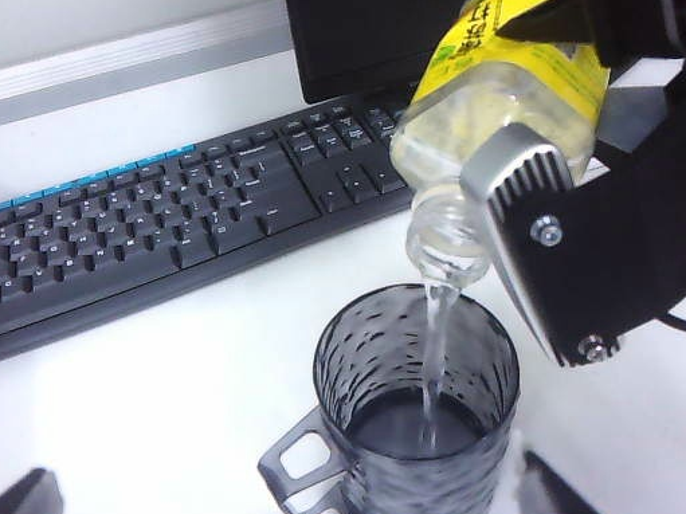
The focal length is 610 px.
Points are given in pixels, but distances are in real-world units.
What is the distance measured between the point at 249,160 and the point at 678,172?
13.41 inches

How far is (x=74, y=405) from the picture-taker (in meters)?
0.35

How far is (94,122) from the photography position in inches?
17.70

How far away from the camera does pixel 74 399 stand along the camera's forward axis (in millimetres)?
353

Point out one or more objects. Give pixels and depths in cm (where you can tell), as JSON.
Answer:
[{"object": "black keyboard", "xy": [130, 227], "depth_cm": 41.7}, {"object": "bottle", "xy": [506, 86], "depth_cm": 19.2}, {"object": "dark dimpled cup", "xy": [419, 448]}]

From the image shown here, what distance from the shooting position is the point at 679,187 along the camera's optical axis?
0.15 meters

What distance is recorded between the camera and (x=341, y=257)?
1.336ft

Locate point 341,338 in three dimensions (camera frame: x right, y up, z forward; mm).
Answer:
(-1, -35, 262)

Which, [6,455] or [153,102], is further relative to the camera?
[153,102]

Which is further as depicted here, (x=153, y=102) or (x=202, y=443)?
(x=153, y=102)

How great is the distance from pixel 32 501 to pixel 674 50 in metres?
0.17

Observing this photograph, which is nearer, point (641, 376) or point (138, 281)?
point (641, 376)

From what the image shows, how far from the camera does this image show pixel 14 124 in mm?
431

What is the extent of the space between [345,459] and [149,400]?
16.1 centimetres

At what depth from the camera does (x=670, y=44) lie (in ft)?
0.52

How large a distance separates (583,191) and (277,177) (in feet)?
1.00

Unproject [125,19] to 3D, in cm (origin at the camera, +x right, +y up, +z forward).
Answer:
(-15.3, 16.7, 42.5)

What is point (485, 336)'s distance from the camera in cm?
25.5
